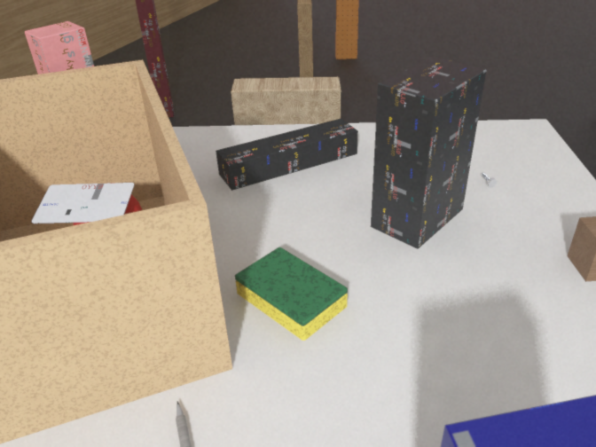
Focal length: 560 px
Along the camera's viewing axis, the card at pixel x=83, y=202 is 55.6 cm out.
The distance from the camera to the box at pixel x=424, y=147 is 53.0 cm.
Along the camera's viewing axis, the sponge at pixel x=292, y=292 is 51.6 cm out.
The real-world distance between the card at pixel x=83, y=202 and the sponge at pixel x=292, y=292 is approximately 22.4 cm.
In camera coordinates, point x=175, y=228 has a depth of 38.1 cm.
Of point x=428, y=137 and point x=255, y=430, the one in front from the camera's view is point x=255, y=430.
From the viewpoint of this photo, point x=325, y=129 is 75.6 cm away.
